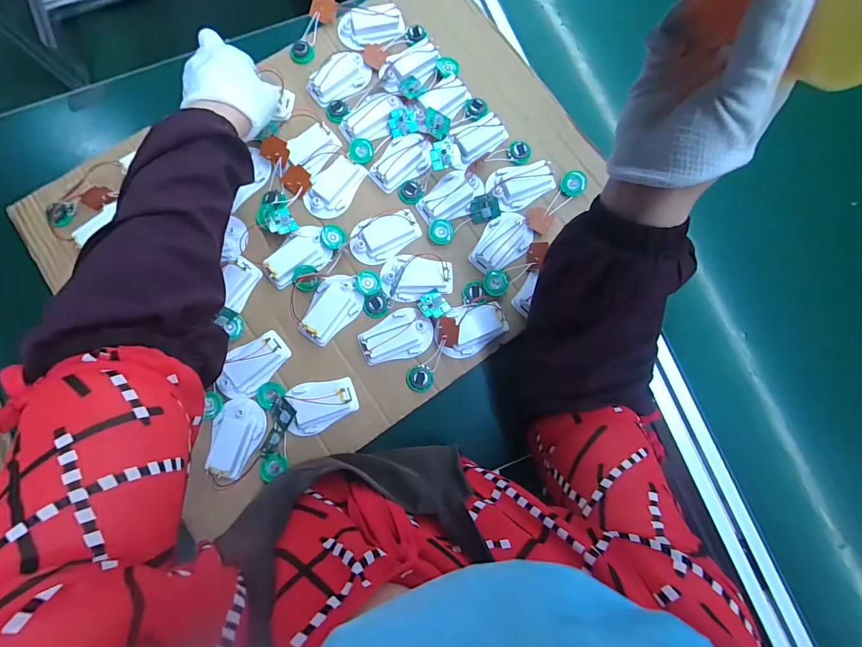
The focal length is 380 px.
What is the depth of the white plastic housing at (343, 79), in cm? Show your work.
Edges: (310, 96), (365, 63)
Physical span ≈ 7.7 cm
Apparent span = sqrt((365 - 310)^2 + (96 - 63)^2) = 64 px
Distance from the camera = focal length * physical span / apparent span = 380 * 7.7 / 64 = 45.7 cm
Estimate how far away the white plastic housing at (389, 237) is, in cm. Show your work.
Edges: (352, 254), (414, 216)
Physical span ≈ 8.3 cm
Apparent span = sqrt((414 - 352)^2 + (254 - 216)^2) = 73 px
Distance from the camera = focal length * physical span / apparent span = 380 * 8.3 / 73 = 43.2 cm
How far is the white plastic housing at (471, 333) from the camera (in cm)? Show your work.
Edges: (442, 317), (505, 317)
Physical span ≈ 7.0 cm
Apparent span = 505 - 442 = 63 px
Distance from the camera = focal length * physical span / apparent span = 380 * 7.0 / 63 = 42.2 cm
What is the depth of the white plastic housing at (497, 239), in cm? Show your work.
Edges: (470, 263), (527, 223)
Physical span ≈ 7.9 cm
Apparent span = sqrt((527 - 470)^2 + (263 - 223)^2) = 70 px
Distance from the camera = focal length * physical span / apparent span = 380 * 7.9 / 70 = 42.9 cm
